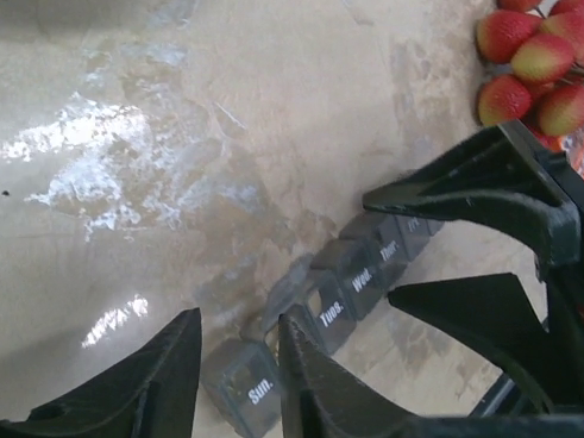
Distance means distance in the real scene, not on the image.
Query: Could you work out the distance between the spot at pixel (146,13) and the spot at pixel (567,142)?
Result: 421 millimetres
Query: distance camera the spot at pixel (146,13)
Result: 194 millimetres
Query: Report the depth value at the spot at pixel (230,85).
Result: 223 millimetres
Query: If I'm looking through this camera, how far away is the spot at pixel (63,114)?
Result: 170 millimetres
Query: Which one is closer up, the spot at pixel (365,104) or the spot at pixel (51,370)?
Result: The spot at pixel (51,370)
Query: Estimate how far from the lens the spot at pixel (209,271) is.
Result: 212 millimetres
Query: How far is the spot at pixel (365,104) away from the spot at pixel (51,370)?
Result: 225 millimetres
